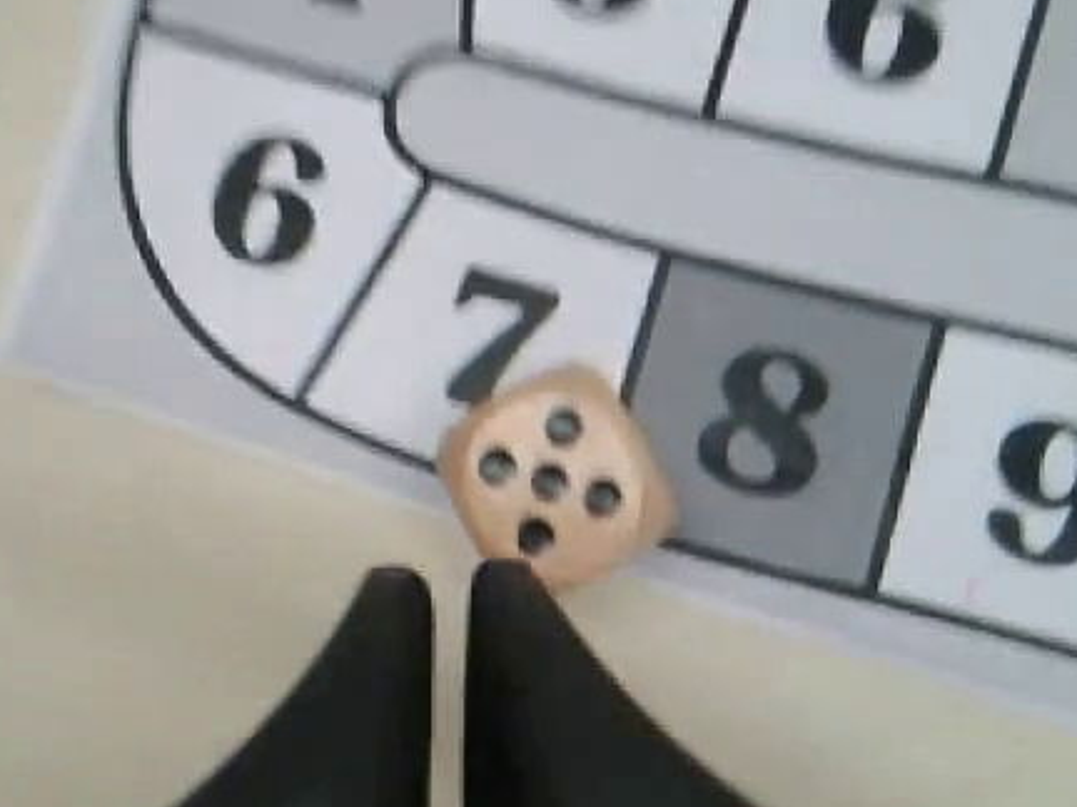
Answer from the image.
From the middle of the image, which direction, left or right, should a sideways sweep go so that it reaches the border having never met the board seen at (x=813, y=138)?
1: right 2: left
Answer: 2
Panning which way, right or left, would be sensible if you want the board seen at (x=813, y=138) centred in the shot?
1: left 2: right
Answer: 2
